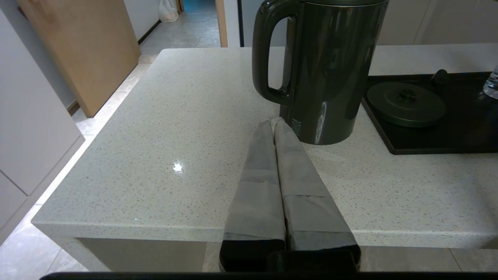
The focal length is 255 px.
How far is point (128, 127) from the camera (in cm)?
52.1
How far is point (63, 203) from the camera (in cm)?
38.3
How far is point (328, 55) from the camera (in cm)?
34.8
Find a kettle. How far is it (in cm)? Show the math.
Pixel: (327, 70)
Edges: (252, 72), (368, 72)
Size in pixels = 368 - 252 = 116 px
True size ~ 17.2 cm
Distance = focal length * true size / size in pixels = 255 * 17.2 / 116 = 37.8 cm
